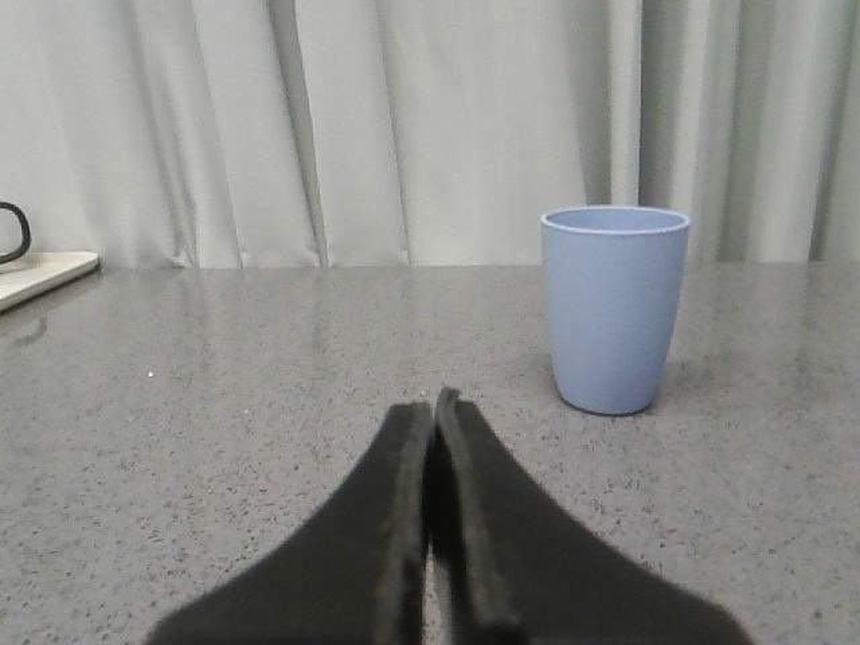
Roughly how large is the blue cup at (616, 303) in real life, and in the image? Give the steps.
Physical size ≈ 12.4 cm
Opposite edges: (616, 206), (616, 414)
Apparent size = 414 - 206 = 208 px
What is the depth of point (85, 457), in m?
0.34
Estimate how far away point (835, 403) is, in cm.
37.5
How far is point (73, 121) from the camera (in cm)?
68.1
